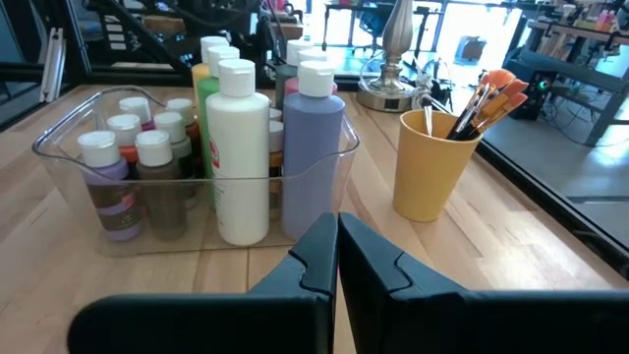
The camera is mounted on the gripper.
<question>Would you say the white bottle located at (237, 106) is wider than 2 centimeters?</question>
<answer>Yes</answer>
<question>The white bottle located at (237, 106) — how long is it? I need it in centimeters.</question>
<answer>Probably 16.2 centimeters.</answer>
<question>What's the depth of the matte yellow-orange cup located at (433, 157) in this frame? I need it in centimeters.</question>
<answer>That's 30.2 centimeters.</answer>
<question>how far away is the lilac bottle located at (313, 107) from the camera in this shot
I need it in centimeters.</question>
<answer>Somewhere near 24.3 centimeters.</answer>
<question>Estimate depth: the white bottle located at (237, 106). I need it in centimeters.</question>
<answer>Around 22.9 centimeters.</answer>
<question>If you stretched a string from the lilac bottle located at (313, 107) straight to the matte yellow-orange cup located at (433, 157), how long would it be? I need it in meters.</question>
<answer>About 0.134 meters apart.</answer>
